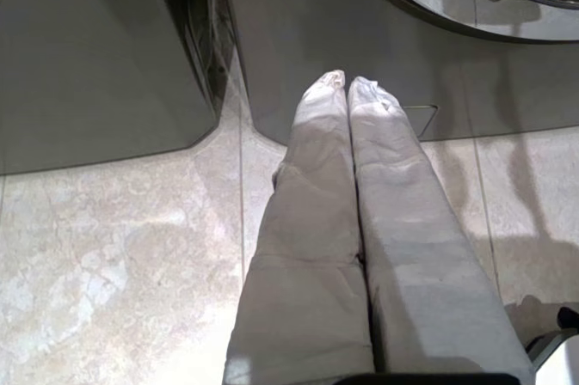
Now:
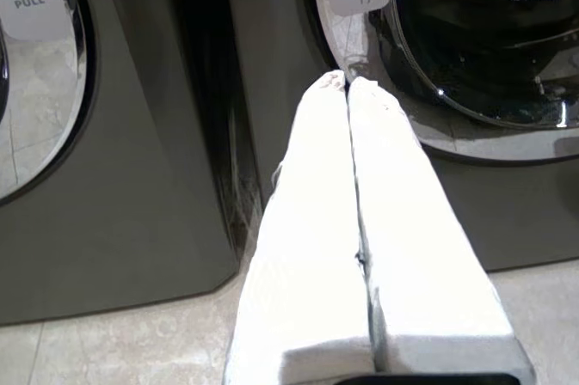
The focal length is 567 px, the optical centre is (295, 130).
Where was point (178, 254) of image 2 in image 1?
[145, 118]
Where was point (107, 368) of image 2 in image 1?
[78, 226]
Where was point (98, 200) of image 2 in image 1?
[38, 70]
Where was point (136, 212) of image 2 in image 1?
[88, 80]
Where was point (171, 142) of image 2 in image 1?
[121, 5]
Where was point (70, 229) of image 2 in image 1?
[10, 97]
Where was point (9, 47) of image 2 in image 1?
out of view
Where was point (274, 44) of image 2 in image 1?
out of view
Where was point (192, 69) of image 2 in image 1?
out of view
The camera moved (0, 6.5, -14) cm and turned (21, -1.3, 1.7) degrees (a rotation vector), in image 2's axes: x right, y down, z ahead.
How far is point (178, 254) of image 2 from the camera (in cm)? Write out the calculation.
In image 1: (145, 118)
Lens distortion: small
Corrected for the turn = (145, 118) rotated by (-21, 1.3, -1.7) degrees = (153, 338)
Disparity in y = 338 − 254 = 84 px
Pixels from centre = 338 − 130 = 208 px
Depth = (focal length × move down − pixels from centre × move ahead) / disparity = (567 × 6.5 − 208 × (-14)) / 84 = (3685.5 − (-2912)) / 84 = 6597.5 / 84 = 78.5 cm
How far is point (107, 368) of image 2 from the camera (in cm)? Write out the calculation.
In image 1: (78, 226)
Lens distortion: small
Corrected for the turn = (78, 226) rotated by (-21, 1.3, -1.7) degrees = (69, 471)
Disparity in y = 471 − 368 = 103 px
Pixels from centre = 471 − 130 = 341 px
Depth = (focal length × move down − pixels from centre × move ahead) / disparity = (567 × 6.5 − 341 × (-14)) / 103 = (3685.5 − (-4774)) / 103 = 8459.5 / 103 = 82.1 cm
